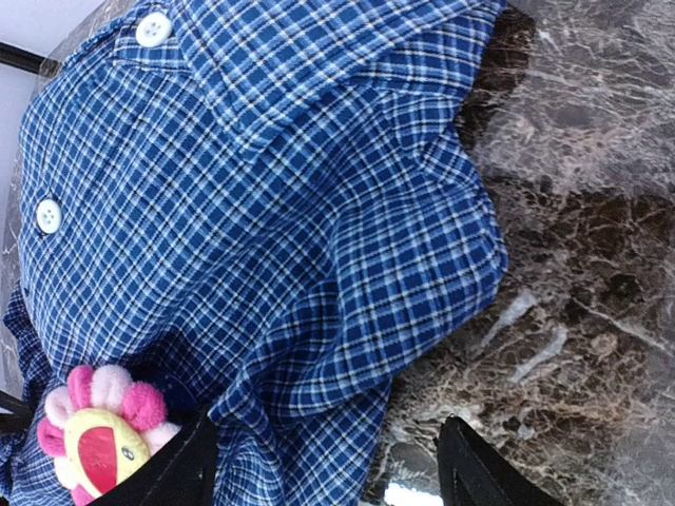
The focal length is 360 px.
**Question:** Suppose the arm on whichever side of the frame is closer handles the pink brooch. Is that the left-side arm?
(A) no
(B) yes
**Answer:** (B)

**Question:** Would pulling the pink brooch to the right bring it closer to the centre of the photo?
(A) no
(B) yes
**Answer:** (B)

